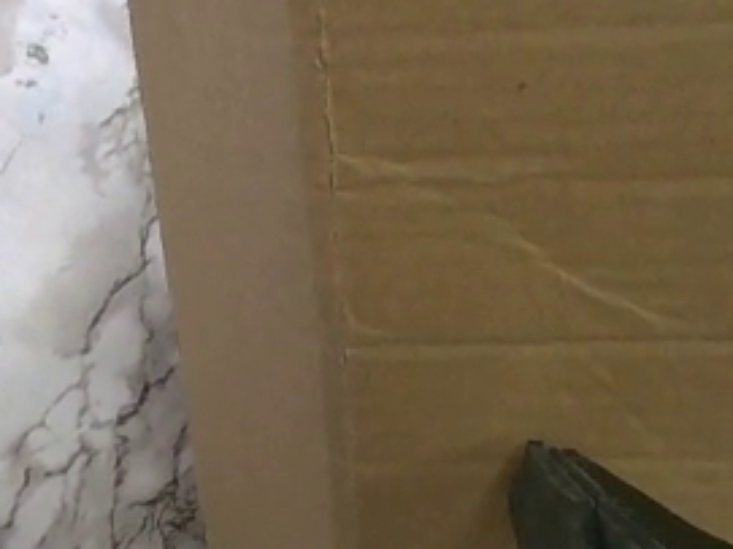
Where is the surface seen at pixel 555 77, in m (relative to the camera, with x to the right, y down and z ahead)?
(0.022, -0.023, 0.130)

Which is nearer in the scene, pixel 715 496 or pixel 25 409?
pixel 715 496

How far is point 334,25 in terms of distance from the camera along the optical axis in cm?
13.1

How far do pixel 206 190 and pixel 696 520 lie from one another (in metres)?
0.091

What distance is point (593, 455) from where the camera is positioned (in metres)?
0.152

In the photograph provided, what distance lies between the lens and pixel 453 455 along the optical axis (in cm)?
15.3

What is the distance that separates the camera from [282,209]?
14.8 centimetres

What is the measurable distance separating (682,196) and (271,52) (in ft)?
0.180

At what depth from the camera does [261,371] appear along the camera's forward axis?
6.82 inches

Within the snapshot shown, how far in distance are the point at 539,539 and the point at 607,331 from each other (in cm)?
2.9

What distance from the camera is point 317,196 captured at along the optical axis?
0.140 meters

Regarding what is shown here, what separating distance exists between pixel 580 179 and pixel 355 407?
0.044m

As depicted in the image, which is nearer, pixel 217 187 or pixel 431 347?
pixel 431 347

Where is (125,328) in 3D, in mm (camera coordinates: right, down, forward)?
(-66, 15, 288)

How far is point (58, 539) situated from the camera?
0.249 meters

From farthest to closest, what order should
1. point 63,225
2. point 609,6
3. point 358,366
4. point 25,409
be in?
1. point 63,225
2. point 25,409
3. point 358,366
4. point 609,6

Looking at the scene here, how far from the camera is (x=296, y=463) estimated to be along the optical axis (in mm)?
170

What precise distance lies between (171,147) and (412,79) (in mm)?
65

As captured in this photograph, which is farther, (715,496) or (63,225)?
(63,225)

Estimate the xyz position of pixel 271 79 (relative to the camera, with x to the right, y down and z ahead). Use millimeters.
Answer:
(-13, -25, 140)

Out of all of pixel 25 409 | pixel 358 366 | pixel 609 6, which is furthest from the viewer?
pixel 25 409

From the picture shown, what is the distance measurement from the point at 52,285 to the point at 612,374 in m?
0.183

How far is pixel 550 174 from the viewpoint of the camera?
0.135 metres
